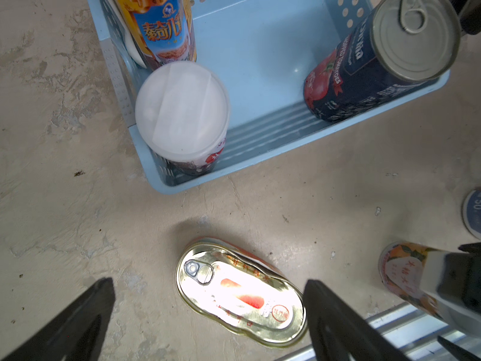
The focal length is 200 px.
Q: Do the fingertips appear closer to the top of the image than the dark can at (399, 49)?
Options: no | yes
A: no
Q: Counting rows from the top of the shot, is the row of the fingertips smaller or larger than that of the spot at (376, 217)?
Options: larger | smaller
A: larger
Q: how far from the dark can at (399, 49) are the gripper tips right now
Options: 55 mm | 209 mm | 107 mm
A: 209 mm
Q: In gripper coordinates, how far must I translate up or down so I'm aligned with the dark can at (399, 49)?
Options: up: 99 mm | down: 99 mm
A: up: 99 mm
